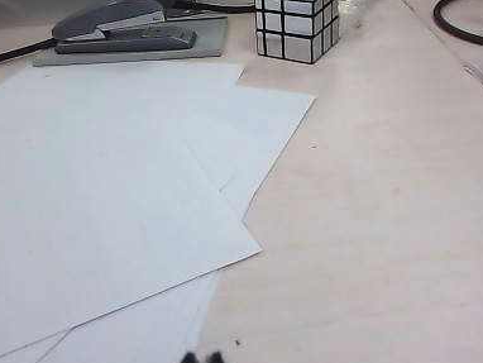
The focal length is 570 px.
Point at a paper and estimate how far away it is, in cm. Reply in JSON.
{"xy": [94, 176], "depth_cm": 38.4}
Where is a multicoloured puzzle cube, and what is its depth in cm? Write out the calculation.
Position in the image: (296, 9)
Opposite edges: (256, 20), (338, 20)
Apparent size = 338 - 256 = 82 px
Actual size: about 7.4 cm
Distance from the camera = focal length * actual size / apparent size = 570 * 7.4 / 82 = 51.4 cm
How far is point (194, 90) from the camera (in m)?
0.478
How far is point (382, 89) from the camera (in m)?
0.454
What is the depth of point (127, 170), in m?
0.387
